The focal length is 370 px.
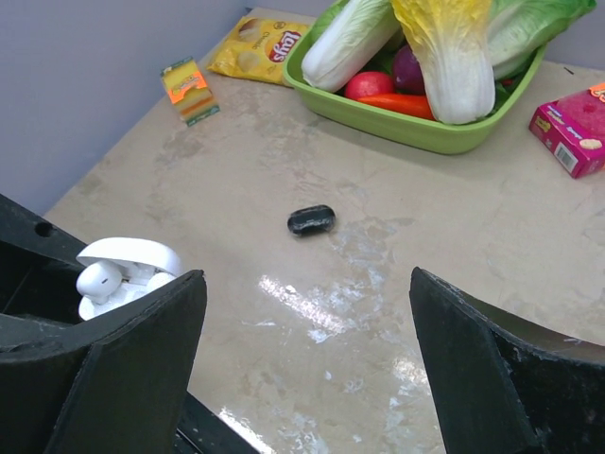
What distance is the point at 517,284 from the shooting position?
431mm

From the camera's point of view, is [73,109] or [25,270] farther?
[73,109]

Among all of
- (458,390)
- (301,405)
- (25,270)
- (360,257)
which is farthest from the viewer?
(360,257)

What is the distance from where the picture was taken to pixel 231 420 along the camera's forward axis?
424mm

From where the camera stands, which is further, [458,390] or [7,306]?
[7,306]

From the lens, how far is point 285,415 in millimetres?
415

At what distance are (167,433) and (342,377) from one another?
0.340 m

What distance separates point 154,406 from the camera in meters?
0.099

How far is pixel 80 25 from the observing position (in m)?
0.619

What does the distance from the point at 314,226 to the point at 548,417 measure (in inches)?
17.51

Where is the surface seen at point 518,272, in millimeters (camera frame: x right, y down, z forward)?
(247, 48, 437)

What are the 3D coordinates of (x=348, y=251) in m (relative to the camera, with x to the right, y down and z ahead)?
(0.051, 0.025, 0.498)

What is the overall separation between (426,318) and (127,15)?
0.787 metres

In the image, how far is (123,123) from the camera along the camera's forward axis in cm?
73.8

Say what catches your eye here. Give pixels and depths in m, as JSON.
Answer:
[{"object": "orange packet", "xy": [189, 90], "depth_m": 0.671}, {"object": "purple onion", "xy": [408, 68], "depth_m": 0.500}, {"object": "pink box", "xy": [572, 128], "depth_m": 0.471}, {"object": "yellow chip bag", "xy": [260, 43], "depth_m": 0.735}, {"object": "red tomato", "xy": [369, 85], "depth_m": 0.533}, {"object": "beige table", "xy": [454, 265], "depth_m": 0.458}]

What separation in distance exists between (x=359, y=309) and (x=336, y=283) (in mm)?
47

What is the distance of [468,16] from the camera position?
0.399 meters

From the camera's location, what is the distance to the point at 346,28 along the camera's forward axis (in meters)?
0.516
